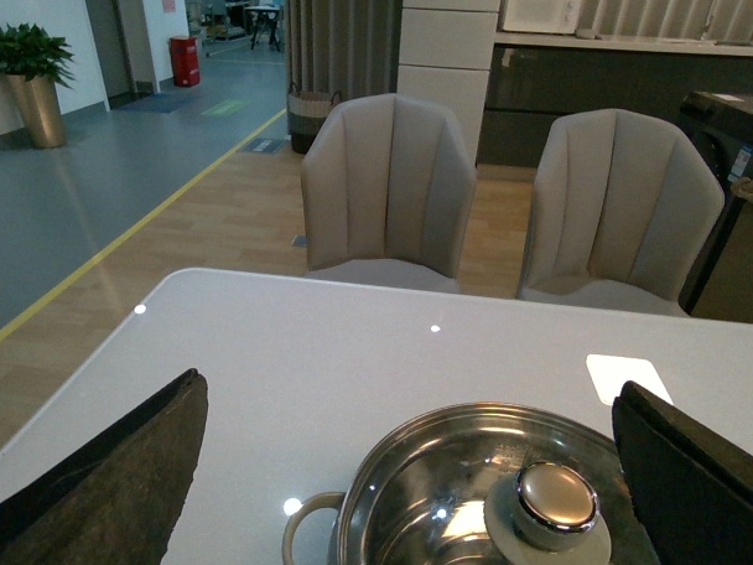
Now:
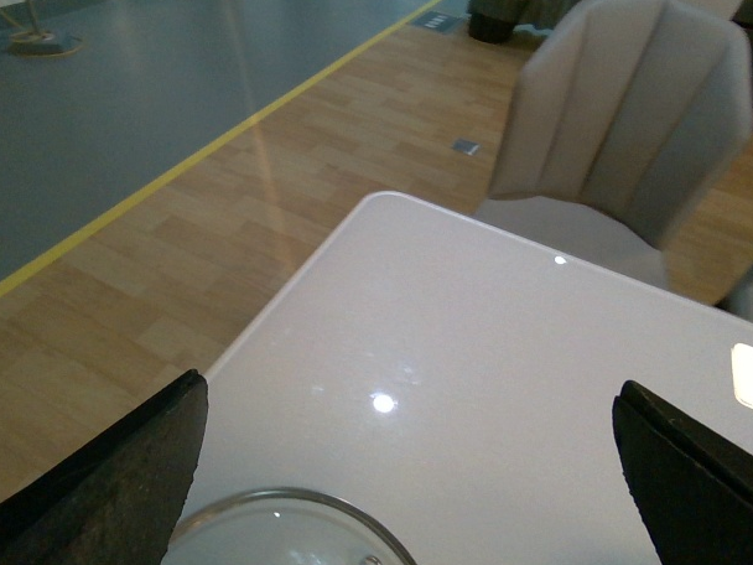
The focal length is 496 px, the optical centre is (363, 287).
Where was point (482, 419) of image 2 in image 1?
[262, 408]
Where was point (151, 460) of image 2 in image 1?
on the gripper
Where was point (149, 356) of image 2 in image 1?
hidden
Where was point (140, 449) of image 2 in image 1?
on the gripper
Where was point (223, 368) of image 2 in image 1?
[29, 428]
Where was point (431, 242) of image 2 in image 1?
[223, 297]
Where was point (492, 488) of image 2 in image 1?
[269, 452]
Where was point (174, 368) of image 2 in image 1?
hidden
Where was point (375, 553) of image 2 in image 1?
hidden
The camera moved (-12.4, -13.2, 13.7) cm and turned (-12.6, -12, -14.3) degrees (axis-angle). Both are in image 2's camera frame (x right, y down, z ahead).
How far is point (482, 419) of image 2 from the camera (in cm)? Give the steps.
Same point in image 1: (262, 408)
Lens distortion: small
Without the rotation = (262, 408) rotated by (12.6, 12, 14.3) degrees = (356, 281)
Parallax in y = 281 − 419 = -138 px
Pixels from centre = 281 − 287 = -6 px
Depth = (focal length × move down − pixels from centre × move ahead) / parallax = (496 × (-13.2) − (-6) × 13.7) / (-138) = (-6547.2 − (-82.2)) / (-138) = -6465 / (-138) = 46.8 cm
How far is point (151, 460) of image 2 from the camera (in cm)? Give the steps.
Same point in image 1: it moves with the camera, so can't triangulate
Estimated depth ≈ 7.8 cm
